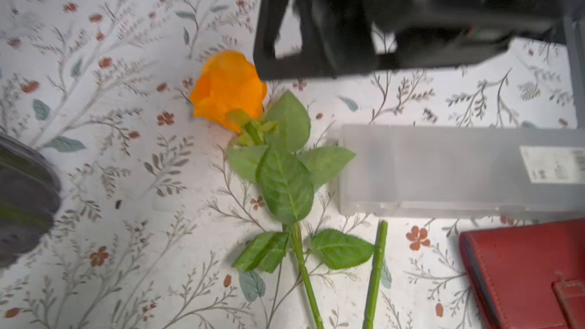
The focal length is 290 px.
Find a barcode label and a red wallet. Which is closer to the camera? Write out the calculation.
Barcode label: pixel (560, 163), depth ≈ 22.5 cm
Red wallet: pixel (556, 283), depth ≈ 19.1 cm
Depths: 19.1 < 22.5
Answer: red wallet
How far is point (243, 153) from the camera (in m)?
0.238
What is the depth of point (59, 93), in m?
0.290
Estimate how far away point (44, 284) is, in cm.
21.5
